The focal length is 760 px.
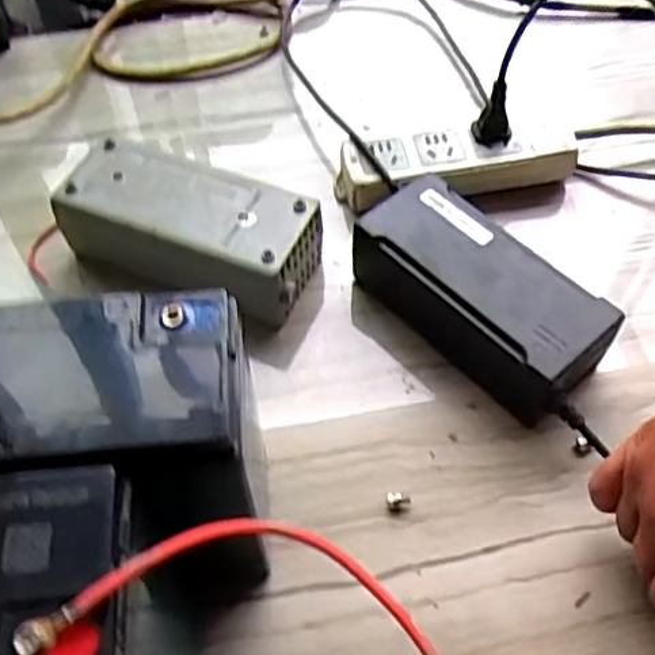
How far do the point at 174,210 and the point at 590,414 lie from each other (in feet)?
0.976

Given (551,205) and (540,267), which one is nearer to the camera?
(540,267)

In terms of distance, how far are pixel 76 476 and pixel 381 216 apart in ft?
0.902

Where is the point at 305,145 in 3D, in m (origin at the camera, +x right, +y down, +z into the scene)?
(-0.018, -0.150, 0.630)

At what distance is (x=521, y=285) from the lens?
17.93 inches

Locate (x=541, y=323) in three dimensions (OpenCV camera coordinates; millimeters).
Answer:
(125, -2, 442)

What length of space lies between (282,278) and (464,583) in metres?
0.212

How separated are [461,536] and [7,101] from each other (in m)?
0.556

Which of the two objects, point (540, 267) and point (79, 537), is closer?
point (79, 537)

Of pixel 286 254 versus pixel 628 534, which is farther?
pixel 286 254

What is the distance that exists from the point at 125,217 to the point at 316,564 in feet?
0.829

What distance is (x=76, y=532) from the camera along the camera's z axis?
0.869 ft

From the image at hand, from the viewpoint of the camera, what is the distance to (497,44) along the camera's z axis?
28.42 inches

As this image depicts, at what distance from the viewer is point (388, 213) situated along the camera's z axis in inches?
19.26

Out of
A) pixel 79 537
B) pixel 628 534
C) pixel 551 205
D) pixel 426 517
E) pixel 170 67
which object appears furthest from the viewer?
pixel 170 67

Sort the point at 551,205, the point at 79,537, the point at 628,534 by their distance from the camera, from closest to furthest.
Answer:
1. the point at 79,537
2. the point at 628,534
3. the point at 551,205

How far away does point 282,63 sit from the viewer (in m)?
0.646

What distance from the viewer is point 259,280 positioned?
48.2cm

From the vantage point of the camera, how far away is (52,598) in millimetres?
252

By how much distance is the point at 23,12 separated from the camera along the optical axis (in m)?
0.745

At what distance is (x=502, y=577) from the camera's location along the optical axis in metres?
0.421

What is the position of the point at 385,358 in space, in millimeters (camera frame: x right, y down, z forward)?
(38, 20, 498)

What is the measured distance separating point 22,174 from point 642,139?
48.3 cm
